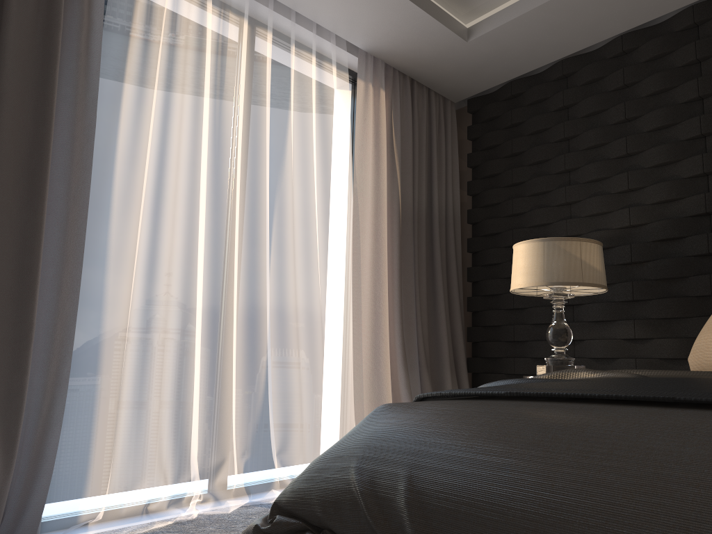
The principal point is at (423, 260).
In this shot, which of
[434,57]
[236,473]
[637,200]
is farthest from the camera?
[434,57]

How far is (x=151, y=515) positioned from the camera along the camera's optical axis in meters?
2.44

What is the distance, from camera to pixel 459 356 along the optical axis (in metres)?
3.95

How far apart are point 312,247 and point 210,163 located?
675mm

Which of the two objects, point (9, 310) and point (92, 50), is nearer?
point (9, 310)

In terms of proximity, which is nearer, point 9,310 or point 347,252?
point 9,310

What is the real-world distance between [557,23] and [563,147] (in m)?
0.71

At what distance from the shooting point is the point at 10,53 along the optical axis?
211cm

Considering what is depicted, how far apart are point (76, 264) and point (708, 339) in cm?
218

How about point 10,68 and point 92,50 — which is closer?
point 10,68

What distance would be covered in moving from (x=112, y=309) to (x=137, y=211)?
41cm

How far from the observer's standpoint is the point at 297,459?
3032 mm

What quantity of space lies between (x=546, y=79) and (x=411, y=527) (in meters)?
3.30

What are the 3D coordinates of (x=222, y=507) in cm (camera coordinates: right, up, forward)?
(-88, -108, 268)

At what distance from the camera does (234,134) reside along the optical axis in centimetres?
287

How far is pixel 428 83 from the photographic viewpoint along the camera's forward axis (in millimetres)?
4090

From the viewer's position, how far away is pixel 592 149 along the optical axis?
139 inches

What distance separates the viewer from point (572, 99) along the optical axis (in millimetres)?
3639

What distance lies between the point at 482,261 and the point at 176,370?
2.08m

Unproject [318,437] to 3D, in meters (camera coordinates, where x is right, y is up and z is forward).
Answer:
(-0.55, -0.92, 3.18)

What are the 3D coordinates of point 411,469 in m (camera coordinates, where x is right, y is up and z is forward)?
(-0.02, -0.39, 1.13)

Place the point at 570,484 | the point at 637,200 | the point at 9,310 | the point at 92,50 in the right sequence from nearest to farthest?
the point at 570,484 → the point at 9,310 → the point at 92,50 → the point at 637,200

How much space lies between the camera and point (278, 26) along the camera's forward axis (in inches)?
126
